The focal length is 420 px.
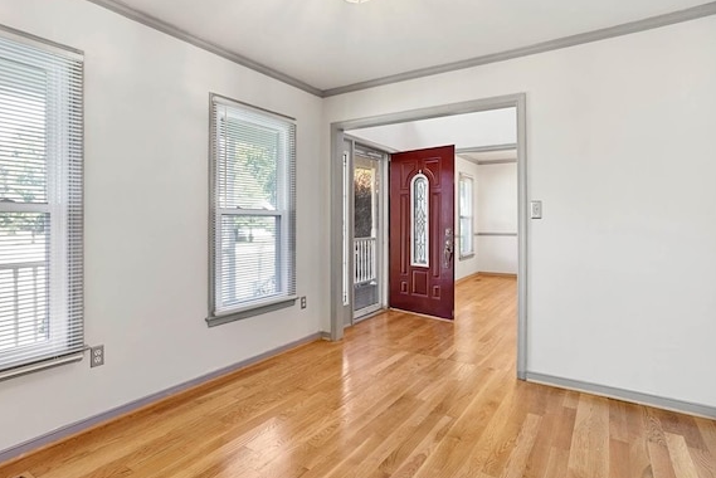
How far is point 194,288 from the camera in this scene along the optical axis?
3.01 meters

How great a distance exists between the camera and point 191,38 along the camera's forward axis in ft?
9.61

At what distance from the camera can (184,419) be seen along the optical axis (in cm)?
251

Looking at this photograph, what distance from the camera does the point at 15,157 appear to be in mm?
2083

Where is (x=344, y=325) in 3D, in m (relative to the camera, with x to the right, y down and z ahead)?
(-0.16, 1.00, 4.81)

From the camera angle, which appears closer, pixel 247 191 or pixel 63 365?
pixel 63 365

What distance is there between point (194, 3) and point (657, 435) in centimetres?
368

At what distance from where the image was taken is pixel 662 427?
2489 mm

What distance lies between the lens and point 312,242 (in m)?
4.15

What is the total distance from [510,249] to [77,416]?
27.1 ft

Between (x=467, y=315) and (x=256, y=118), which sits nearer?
(x=256, y=118)

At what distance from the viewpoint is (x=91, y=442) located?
7.34ft

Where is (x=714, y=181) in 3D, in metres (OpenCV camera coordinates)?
(2.15, -0.35, 2.60)

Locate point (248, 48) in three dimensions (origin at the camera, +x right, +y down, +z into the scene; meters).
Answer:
(-0.84, -1.45, 3.17)

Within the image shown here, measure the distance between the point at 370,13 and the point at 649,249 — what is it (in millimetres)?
2358

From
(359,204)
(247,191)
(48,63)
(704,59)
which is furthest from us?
(359,204)

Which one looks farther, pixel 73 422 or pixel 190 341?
pixel 190 341

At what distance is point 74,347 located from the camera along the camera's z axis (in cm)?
229

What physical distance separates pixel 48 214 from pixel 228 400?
157cm

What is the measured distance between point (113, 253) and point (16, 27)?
126 centimetres

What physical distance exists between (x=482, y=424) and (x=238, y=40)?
306 centimetres

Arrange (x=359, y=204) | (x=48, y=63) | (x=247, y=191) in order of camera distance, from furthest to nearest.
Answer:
1. (x=359, y=204)
2. (x=247, y=191)
3. (x=48, y=63)

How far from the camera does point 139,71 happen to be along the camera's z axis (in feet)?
8.63
